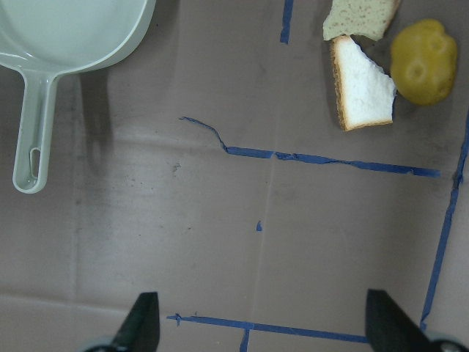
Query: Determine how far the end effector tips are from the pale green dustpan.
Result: 16.1 inches
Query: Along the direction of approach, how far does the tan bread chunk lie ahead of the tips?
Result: 10.0 inches
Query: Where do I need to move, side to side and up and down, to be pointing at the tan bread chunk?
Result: 5.1 inches right and 8.3 inches up
